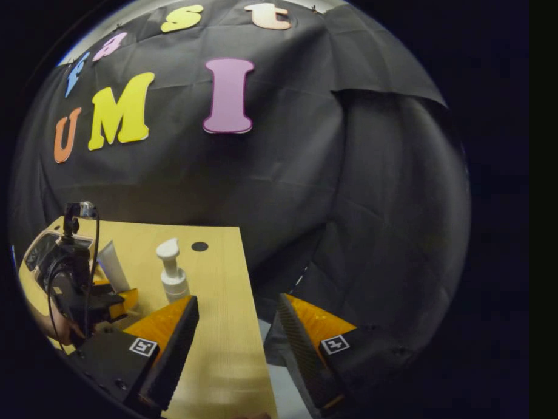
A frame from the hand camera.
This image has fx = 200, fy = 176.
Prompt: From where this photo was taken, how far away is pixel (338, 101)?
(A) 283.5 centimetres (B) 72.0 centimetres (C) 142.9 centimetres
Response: B

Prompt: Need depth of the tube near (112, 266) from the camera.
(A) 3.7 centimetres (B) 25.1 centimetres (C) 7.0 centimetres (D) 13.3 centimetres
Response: B

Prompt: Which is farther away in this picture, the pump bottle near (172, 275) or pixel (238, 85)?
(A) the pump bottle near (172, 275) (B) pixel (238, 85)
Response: B

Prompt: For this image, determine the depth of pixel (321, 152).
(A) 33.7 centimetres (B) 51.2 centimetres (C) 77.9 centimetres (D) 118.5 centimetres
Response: C

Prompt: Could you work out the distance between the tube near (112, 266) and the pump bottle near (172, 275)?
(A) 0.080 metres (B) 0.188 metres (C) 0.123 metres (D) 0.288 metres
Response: C

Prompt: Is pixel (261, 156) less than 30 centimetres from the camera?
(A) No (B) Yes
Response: A

